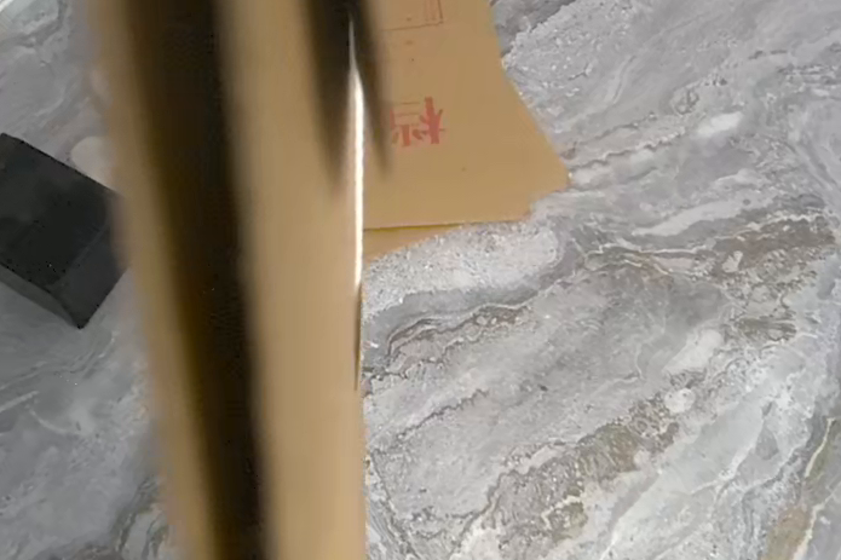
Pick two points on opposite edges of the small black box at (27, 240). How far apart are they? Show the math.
Actual span: about 7.4 cm
Endpoints: (2, 280), (74, 168)
Apparent span = sqrt((74 - 2)^2 + (280 - 168)^2) = 133 px
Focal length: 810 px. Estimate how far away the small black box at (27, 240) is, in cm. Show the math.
Depth = focal length * actual span / apparent span = 810 * 7.4 / 133 = 45.1 cm
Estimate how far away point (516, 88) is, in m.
0.545
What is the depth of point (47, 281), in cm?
46.2
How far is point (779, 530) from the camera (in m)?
0.411
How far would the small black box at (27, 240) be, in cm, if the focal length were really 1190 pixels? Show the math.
Depth = focal length * actual span / apparent span = 1190 * 7.4 / 133 = 66.2 cm
